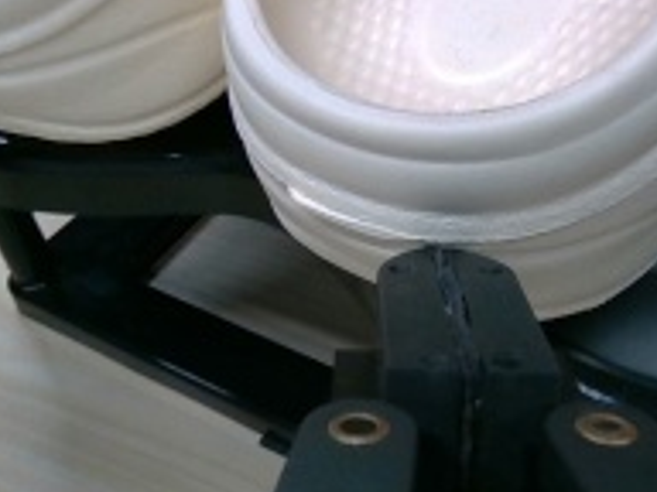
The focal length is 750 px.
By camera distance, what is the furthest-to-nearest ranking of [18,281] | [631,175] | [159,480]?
1. [18,281]
2. [159,480]
3. [631,175]

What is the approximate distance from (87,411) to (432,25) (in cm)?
18.7

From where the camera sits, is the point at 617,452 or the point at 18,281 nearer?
the point at 617,452

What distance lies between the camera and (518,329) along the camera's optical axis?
8.3 centimetres

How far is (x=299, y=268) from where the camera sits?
307mm

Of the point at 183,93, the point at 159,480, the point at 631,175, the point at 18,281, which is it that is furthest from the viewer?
the point at 18,281

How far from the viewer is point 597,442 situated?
0.067 meters

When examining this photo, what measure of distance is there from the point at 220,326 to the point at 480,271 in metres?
0.190

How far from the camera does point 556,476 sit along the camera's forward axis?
67mm

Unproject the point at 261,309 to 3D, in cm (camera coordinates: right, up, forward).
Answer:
(-2.6, -2.5, 29.4)

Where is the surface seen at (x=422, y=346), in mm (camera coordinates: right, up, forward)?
(10, -11, 80)

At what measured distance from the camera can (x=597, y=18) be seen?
0.131 metres

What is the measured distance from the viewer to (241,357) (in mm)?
265

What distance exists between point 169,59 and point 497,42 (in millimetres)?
71

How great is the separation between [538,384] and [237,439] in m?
0.193

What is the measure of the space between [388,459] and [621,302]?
0.093 metres

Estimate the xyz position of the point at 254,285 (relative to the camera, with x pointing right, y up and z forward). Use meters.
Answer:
(-0.029, -0.016, 0.304)

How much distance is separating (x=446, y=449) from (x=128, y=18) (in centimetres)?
11.6

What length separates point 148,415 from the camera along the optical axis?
264mm

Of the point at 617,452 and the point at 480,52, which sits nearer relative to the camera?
the point at 617,452

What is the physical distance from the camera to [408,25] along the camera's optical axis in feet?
0.512

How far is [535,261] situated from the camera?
0.112 metres

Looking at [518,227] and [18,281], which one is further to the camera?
[18,281]
